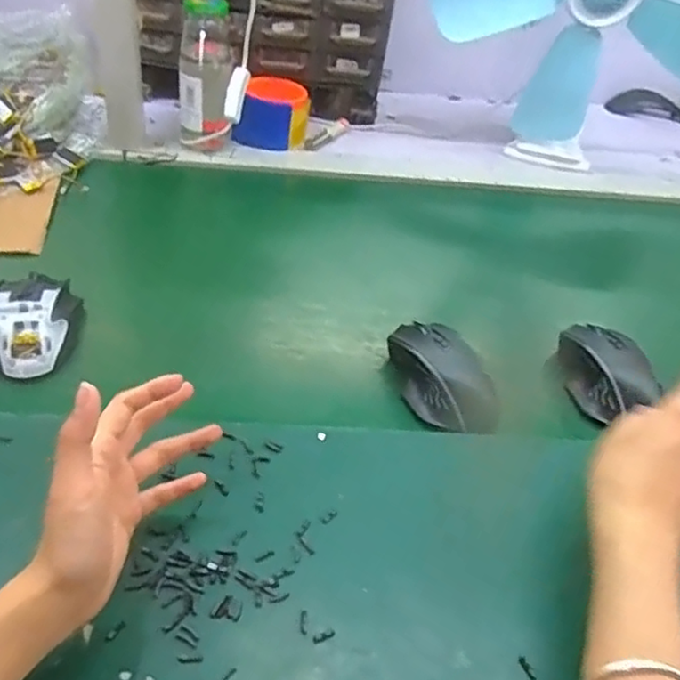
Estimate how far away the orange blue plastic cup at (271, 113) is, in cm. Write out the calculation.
Edges: (232, 127), (306, 127)
Physical span ~ 9.5 cm
Span in the image = 306 - 232 = 74 px
Focal length ~ 650 px
Distance = focal length * physical span / span in the image = 650 * 9.5 / 74 = 83.4 cm
